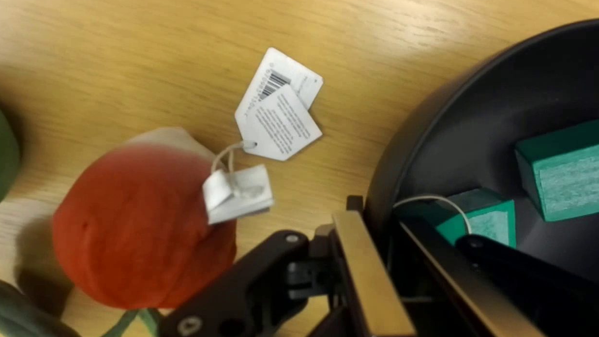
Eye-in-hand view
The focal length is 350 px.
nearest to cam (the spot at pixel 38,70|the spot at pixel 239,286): the spot at pixel 239,286
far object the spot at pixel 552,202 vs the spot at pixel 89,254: the spot at pixel 552,202
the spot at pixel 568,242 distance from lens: 7.7 inches
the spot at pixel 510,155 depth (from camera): 7.4 inches
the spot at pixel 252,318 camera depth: 3.5 inches
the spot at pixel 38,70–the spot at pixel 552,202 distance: 10.2 inches
